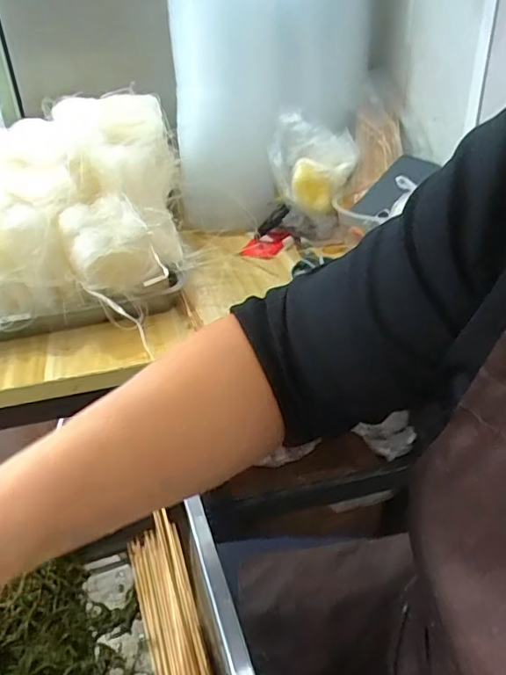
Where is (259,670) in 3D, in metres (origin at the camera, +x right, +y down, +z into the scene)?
(0.007, 0.336, 0.544)

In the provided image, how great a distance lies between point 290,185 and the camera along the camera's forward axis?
884 mm

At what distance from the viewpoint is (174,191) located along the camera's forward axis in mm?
878

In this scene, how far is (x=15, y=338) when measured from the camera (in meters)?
0.702

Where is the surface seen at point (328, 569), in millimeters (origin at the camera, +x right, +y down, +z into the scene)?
(79, 243, 563)

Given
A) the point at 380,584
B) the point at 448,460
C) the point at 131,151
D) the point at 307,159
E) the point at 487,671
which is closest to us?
the point at 487,671

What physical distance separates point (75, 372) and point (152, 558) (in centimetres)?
26.2

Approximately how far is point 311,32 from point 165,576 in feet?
2.802

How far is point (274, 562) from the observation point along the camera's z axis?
588 millimetres

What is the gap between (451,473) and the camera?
29.0 cm

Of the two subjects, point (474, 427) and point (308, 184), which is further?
point (308, 184)

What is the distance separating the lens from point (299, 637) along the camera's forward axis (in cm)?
53.7

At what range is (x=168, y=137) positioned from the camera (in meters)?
0.798

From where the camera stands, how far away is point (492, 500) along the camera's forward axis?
266 mm

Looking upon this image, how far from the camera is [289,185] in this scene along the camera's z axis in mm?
888

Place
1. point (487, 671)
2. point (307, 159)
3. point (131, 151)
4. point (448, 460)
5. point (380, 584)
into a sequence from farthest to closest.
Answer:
point (307, 159) → point (131, 151) → point (380, 584) → point (448, 460) → point (487, 671)

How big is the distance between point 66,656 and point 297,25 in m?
0.901

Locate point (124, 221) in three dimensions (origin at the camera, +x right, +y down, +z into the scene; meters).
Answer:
(-0.153, -0.138, 0.640)

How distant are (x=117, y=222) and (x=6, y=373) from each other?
22.5 centimetres

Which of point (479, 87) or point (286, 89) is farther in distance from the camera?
point (286, 89)

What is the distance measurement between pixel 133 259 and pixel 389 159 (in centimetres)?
48.9

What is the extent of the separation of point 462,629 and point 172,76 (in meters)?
0.899
